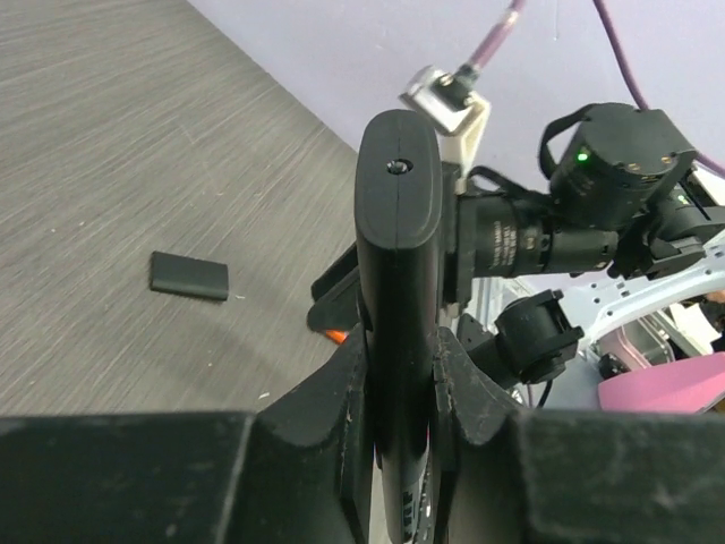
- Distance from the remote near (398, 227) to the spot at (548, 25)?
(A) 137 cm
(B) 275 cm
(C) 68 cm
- (C)
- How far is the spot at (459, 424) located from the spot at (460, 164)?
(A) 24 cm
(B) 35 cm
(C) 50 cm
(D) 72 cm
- (A)
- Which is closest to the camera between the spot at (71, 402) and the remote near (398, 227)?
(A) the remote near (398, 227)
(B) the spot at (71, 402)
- (A)
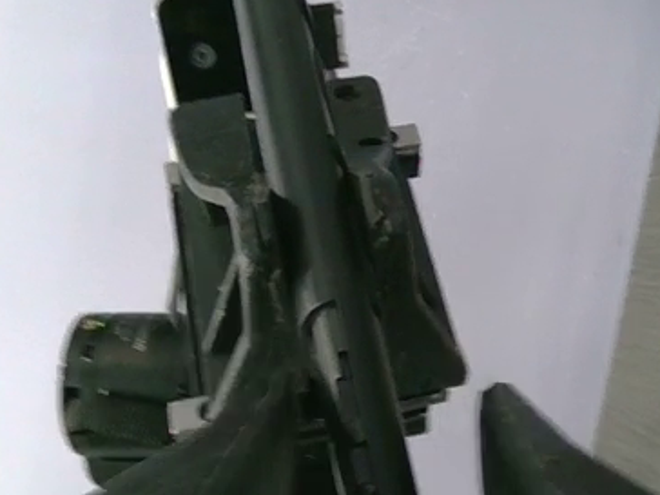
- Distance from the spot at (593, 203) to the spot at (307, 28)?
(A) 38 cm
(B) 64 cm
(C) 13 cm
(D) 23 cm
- (B)
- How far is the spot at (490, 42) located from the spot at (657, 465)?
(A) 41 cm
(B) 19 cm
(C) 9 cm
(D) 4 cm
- (A)
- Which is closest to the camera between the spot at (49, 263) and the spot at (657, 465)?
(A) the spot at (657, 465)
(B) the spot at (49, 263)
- (A)
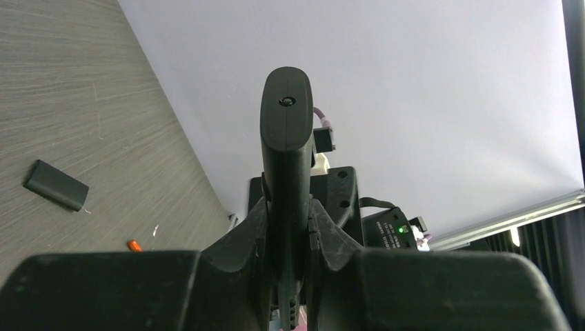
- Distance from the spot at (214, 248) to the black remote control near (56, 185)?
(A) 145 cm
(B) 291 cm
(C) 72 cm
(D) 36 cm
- (D)
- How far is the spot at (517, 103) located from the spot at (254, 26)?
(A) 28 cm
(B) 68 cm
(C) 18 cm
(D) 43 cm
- (B)
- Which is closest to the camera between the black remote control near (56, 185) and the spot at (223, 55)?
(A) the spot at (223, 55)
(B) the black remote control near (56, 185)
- (B)
